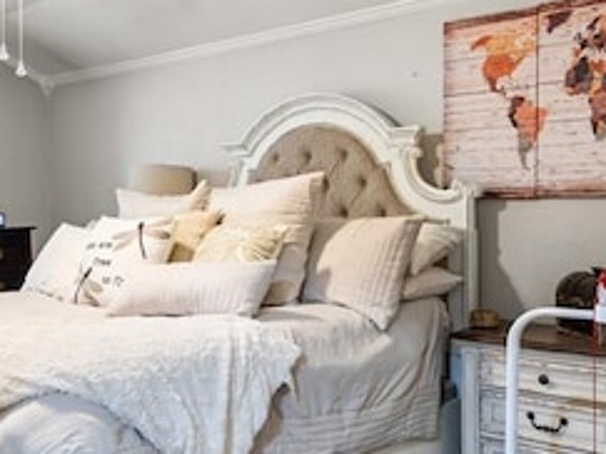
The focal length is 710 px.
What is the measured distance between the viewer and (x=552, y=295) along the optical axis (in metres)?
3.26

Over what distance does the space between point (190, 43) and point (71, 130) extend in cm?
131

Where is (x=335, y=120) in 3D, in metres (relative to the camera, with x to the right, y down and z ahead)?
(0.13, -0.53, 3.63)

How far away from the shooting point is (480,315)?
3156 mm

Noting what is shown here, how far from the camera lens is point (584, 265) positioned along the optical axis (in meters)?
3.20

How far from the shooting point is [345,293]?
9.06 feet

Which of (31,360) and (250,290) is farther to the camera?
(250,290)

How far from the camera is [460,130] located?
3.42m

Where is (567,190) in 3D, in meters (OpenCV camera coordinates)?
(1.06, -0.16, 3.20)

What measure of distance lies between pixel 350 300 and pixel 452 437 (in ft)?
2.74

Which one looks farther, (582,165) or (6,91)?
(6,91)

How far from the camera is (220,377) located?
1899 mm

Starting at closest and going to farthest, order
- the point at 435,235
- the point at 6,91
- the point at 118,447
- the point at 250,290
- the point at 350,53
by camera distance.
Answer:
the point at 118,447, the point at 250,290, the point at 435,235, the point at 350,53, the point at 6,91

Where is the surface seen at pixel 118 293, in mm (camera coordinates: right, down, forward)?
(-704, 248, 2601)

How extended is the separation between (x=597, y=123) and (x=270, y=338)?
178 centimetres

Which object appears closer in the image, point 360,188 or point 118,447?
point 118,447

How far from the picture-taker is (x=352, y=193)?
3524 mm

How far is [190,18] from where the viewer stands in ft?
13.1

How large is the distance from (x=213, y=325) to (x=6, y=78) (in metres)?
3.50

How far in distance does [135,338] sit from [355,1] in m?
2.32

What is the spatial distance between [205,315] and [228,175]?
6.22 feet

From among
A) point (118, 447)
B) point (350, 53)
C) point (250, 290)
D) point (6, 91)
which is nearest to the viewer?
point (118, 447)

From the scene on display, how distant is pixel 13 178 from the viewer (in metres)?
4.82
